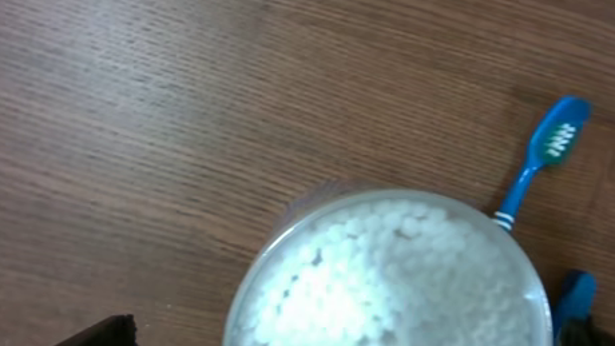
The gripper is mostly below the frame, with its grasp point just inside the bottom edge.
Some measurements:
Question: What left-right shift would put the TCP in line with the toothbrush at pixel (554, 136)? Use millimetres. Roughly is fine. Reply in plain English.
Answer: Approximately 84 mm right.

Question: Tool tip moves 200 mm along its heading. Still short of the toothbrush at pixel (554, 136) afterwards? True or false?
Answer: False.

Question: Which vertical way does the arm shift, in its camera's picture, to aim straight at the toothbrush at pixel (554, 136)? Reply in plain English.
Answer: It has to go up to point at the toothbrush at pixel (554, 136).

